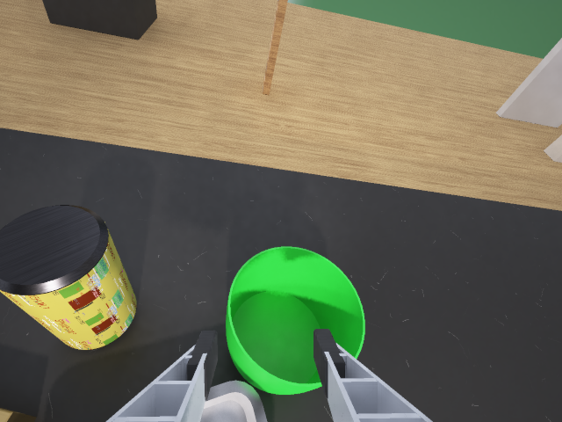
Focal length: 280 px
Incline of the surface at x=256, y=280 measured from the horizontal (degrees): 84
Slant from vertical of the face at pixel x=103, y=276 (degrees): 0
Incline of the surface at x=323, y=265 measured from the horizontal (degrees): 89
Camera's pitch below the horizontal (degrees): 48
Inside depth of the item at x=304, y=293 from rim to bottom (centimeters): 8
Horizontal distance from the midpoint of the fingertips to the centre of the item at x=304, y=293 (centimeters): 5
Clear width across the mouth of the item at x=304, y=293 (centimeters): 10
